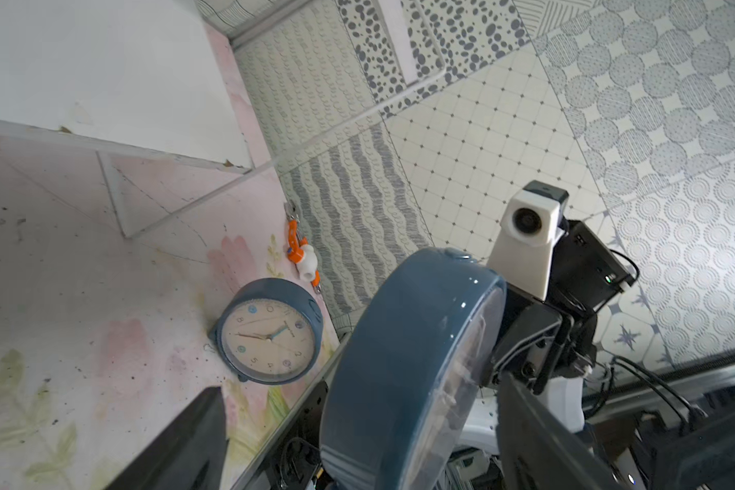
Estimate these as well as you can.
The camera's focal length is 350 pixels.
For the round blue plastic clock at pixel column 269, row 326, the width is 13.3 cm.
The camera is separated from the round blue plastic clock at pixel column 269, row 326 by 41.5 cm.
